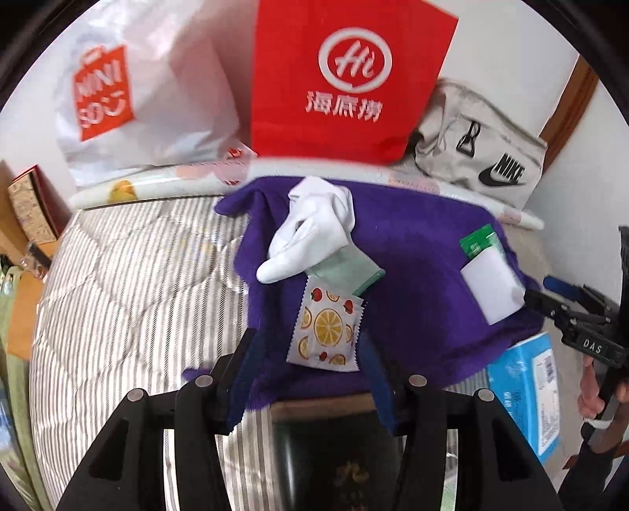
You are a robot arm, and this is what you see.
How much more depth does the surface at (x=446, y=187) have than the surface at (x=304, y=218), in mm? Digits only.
115

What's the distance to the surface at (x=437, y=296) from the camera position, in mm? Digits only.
238

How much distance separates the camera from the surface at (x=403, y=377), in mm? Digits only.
77

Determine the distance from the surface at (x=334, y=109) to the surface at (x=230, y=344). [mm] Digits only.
287

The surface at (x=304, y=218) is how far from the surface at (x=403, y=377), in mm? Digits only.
134

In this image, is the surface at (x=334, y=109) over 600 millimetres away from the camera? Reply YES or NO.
NO

